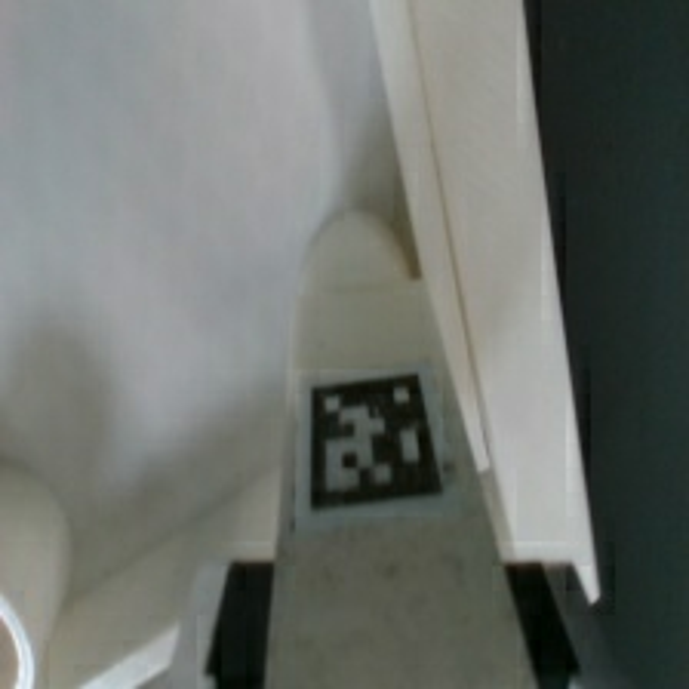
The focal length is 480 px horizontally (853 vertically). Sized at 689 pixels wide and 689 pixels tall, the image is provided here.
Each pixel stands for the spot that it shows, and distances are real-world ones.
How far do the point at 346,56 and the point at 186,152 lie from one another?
0.04 meters

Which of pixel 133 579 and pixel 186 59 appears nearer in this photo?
pixel 186 59

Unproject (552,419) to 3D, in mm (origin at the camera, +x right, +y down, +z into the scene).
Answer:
(52, 12, 125)

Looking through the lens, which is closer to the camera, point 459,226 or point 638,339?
point 459,226

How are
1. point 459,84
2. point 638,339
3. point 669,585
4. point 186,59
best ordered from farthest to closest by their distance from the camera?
point 669,585
point 638,339
point 186,59
point 459,84

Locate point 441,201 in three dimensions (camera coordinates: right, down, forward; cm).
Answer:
(2.1, -1.7, 10.9)

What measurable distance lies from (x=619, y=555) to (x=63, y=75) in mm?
195

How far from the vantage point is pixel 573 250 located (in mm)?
143

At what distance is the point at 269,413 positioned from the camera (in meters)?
0.15

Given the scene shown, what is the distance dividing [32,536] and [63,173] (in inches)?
2.59

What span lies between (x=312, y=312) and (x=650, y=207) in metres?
0.10

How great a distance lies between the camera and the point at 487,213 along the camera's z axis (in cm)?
11.0

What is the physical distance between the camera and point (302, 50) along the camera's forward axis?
0.406 feet

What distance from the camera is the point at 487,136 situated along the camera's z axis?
10.5 cm

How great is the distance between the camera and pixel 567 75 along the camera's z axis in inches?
5.08

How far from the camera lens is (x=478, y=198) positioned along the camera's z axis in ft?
0.36

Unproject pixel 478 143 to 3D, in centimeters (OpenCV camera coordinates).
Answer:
(2.8, -2.4, 10.5)

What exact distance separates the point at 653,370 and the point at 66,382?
0.18 m

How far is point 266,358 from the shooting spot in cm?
14.7

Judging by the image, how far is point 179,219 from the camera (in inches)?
5.29

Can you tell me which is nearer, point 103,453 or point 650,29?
point 650,29

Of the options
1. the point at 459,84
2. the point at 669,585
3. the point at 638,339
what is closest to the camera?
the point at 459,84

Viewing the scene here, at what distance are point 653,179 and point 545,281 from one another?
0.05 metres
